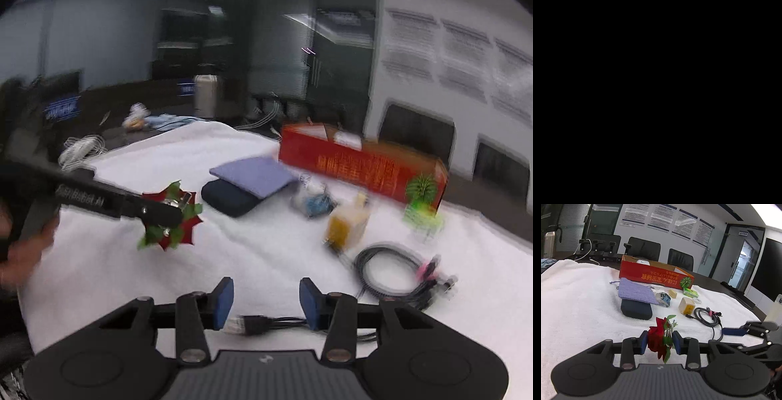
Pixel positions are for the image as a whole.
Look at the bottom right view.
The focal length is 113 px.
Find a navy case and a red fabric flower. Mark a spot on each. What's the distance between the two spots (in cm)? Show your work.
Navy case: pixel (636, 310), depth ~ 22.7 cm
Red fabric flower: pixel (659, 335), depth ~ 13.3 cm
Offset across the image ~ 5.4 cm
Depth offset = 22.7 - 13.3 = 9.4 cm
Total distance = sqrt(offset across the image**2 + depth offset**2) = sqrt(5.4**2 + 9.4**2) = 10.8 cm
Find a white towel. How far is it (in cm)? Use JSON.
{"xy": [578, 302], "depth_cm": 21.6}
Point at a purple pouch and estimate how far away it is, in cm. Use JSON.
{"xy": [635, 293], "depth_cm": 25.9}
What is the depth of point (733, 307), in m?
0.541
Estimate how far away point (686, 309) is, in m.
0.308
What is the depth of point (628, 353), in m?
0.075
